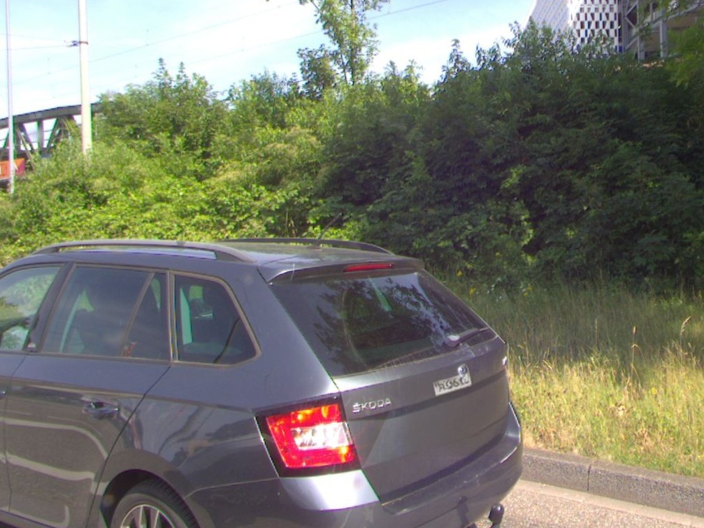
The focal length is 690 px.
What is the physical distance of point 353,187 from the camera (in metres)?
13.3

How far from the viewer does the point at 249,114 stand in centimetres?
2018

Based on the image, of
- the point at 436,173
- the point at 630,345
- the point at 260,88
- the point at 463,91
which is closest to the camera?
the point at 630,345

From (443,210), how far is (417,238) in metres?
0.98

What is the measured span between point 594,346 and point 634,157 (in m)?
5.05

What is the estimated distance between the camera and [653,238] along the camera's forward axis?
903cm

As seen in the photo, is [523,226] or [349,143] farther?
[349,143]

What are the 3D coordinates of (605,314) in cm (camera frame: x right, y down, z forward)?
(319, 62, 832)

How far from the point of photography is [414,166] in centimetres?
1160

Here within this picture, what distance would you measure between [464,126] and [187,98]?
18520mm

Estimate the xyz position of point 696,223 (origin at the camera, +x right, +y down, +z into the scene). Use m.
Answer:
(5.06, -0.56, 9.45)

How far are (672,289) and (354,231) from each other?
4.95 metres

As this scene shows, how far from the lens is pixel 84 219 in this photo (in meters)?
17.0

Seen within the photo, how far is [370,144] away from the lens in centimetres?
1317

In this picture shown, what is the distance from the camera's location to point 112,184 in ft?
58.6

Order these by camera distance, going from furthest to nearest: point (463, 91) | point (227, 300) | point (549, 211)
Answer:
point (463, 91), point (549, 211), point (227, 300)

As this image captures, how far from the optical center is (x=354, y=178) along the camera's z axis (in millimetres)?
13355

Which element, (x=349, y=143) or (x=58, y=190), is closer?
(x=349, y=143)

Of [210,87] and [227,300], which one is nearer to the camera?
[227,300]

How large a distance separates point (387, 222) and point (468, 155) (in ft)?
7.89

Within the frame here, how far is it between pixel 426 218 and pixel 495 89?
4.66m

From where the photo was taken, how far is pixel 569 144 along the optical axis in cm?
1188

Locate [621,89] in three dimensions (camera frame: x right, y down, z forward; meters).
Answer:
(4.71, -2.94, 11.35)
